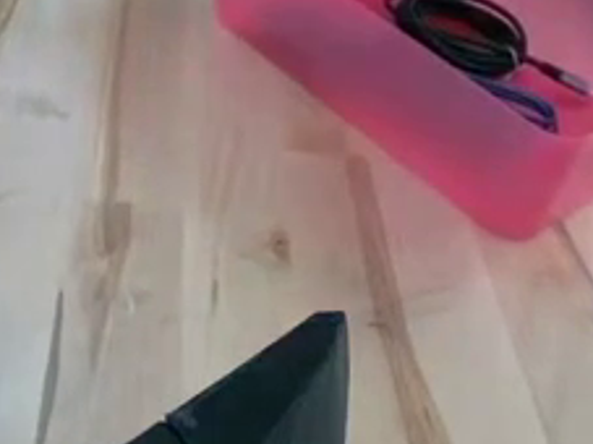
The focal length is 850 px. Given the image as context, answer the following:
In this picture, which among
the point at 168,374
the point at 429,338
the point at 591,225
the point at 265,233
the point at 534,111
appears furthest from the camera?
the point at 534,111

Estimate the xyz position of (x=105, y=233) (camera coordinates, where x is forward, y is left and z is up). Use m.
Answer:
(0.359, 0.074, -0.004)

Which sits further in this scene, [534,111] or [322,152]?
[534,111]

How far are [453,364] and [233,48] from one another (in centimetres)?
23.4

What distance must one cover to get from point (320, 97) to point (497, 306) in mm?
154

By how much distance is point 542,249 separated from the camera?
0.39 meters

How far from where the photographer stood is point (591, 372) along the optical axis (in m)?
0.34

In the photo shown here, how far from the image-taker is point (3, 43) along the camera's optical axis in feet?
1.47

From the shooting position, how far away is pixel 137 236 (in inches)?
14.16

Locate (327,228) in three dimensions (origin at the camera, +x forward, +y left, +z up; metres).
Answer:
(0.381, -0.015, -0.003)

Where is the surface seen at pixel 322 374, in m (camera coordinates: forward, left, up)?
(0.089, -0.003, -0.016)

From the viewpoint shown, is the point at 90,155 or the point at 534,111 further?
the point at 534,111

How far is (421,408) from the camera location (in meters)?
0.31

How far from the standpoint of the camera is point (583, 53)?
19.86 inches

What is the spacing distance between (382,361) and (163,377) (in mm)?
81

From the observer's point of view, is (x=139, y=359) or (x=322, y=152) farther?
(x=322, y=152)

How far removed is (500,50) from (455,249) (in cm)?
16.1

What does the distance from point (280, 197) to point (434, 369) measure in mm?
112

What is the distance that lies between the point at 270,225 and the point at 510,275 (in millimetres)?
109

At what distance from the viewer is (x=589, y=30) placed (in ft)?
1.63

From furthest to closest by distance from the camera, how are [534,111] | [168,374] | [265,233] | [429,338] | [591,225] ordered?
1. [534,111]
2. [591,225]
3. [265,233]
4. [429,338]
5. [168,374]

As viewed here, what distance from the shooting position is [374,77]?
407 mm

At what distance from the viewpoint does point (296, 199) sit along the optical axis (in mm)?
392
